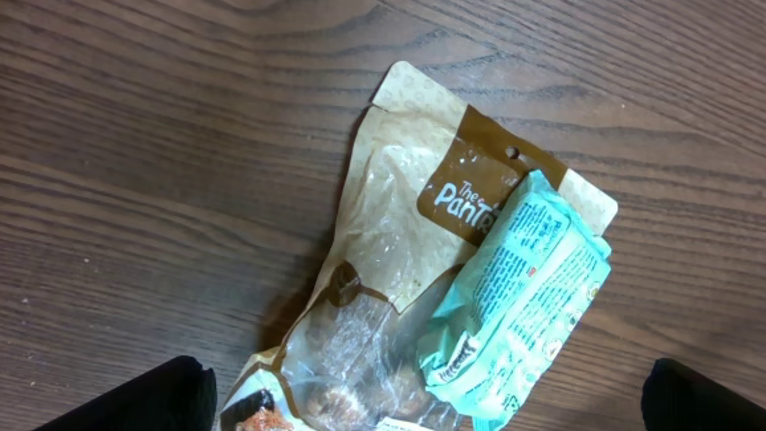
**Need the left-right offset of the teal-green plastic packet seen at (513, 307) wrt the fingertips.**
Right: 2.0 inches.

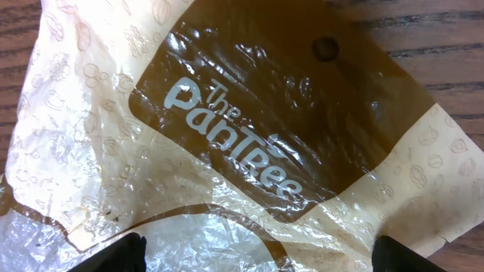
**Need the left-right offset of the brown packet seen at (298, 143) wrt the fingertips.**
Right: 0.4 inches.

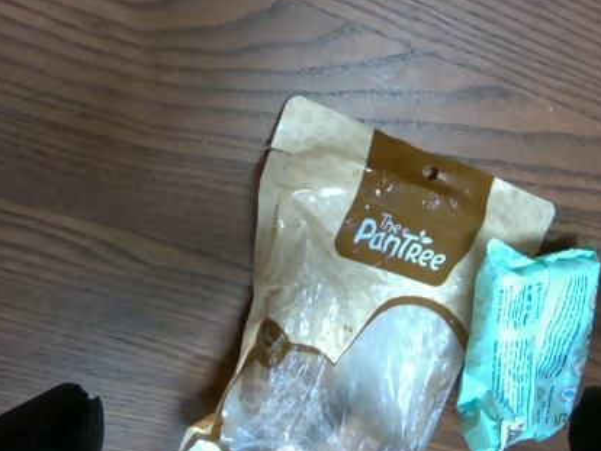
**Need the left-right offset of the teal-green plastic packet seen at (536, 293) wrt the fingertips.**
Right: 4.0 inches.

